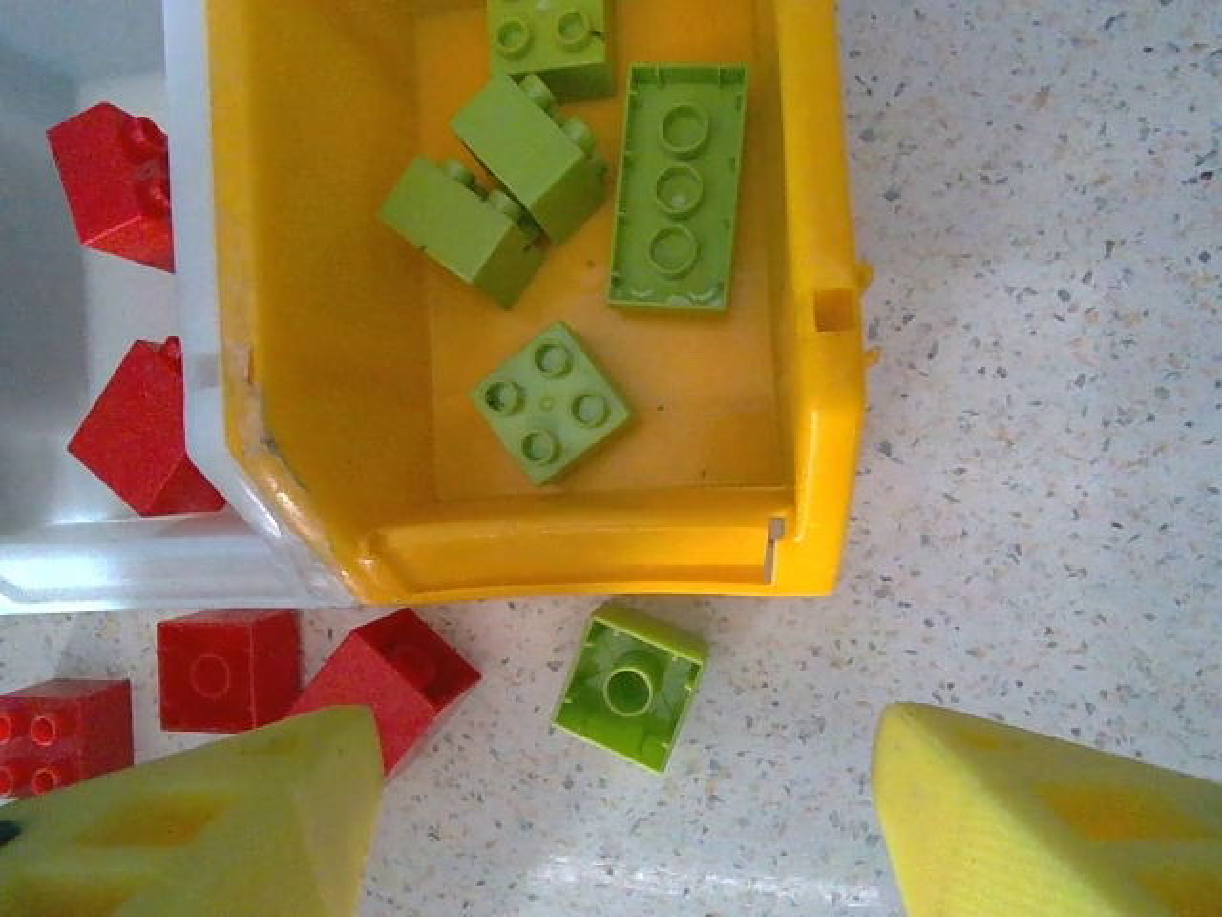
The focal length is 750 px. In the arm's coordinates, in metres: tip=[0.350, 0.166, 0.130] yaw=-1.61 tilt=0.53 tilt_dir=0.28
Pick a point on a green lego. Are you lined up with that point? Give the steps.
Green lego: at (631, 684)
Going straight down, the gripper lands at: (699, 607)
Gap right in the image ≈ -0.017 m
Gap up in the image ≈ -0.019 m
Image right, in the arm's axes = (cos(yaw), sin(yaw)) = (cos(-1.61), sin(-1.61)) = (-0.039, -0.999)
Image up, in the arm's axes = (-sin(yaw), cos(yaw)) = (0.999, -0.039)
Move = gap right × image right + gap up × image up = -0.017 × (-0.039, -0.999) + (-0.019) × (0.999, -0.039) = (-0.018, 0.018) m
Target = tip + move = (0.350, 0.166) + (-0.018, 0.018) = (0.332, 0.184) m
Length of the move = √((-0.018)² + 0.018²) = 0.025 m
Lined up (within 0.02 m)? 0.025 ≥ 0.02, so no
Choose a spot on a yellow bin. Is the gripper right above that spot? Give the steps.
Yellow bin: at (821, 287)
Going straight down, the gripper lands at: (699, 607)
Gap right in the image ≈ 0.028 m
Gap up in the image ≈ 0.065 m
Image right, in the arm's axes = (cos(yaw), sin(yaw)) = (cos(-1.61), sin(-1.61)) = (-0.039, -0.999)
Image up, in the arm's axes = (-sin(yaw), cos(yaw)) = (0.999, -0.039)
Move = gap right × image right + gap up × image up = 0.028 × (-0.039, -0.999) + 0.065 × (0.999, -0.039) = (0.064, -0.031) m
Target = tip + move = (0.350, 0.166) + (0.064, -0.031) = (0.414, 0.135) m
Length of the move = √(0.064² + (-0.031)²) = 0.071 m
Lined up (within 0.02 m)? 0.071 ≥ 0.02, so no
